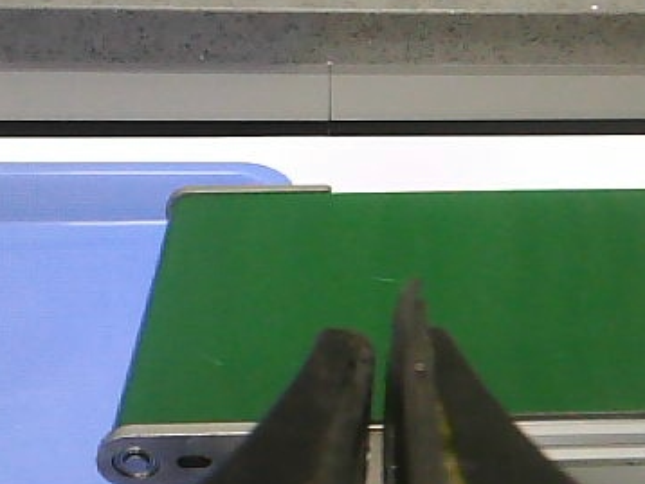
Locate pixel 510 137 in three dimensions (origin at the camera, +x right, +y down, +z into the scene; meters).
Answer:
(0.134, -0.074, 0.619)

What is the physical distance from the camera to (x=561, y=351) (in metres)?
0.34

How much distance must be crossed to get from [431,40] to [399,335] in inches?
18.83

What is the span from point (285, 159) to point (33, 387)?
23.6cm

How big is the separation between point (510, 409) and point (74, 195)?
0.31 meters

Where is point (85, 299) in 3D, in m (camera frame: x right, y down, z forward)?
(-0.124, 0.030, 0.481)

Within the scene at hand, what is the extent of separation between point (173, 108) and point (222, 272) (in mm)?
261

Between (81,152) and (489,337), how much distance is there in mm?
356

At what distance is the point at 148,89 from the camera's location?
2.007 ft

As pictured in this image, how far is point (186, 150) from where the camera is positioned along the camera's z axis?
0.61 m

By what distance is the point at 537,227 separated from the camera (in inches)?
16.18

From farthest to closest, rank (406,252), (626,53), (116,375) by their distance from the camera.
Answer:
1. (626,53)
2. (116,375)
3. (406,252)

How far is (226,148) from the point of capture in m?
0.61

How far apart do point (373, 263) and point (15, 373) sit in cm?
18.0

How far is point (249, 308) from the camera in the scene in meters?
0.37

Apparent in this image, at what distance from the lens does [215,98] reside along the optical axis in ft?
2.02

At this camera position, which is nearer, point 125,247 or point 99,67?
point 125,247

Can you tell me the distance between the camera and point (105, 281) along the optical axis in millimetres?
493

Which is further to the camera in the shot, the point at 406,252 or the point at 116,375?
the point at 116,375

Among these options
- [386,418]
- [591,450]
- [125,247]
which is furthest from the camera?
[125,247]

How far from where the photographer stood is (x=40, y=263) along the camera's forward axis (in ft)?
1.66

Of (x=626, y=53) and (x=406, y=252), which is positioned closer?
(x=406, y=252)

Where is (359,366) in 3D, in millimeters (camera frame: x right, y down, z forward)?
(4, 15, 105)
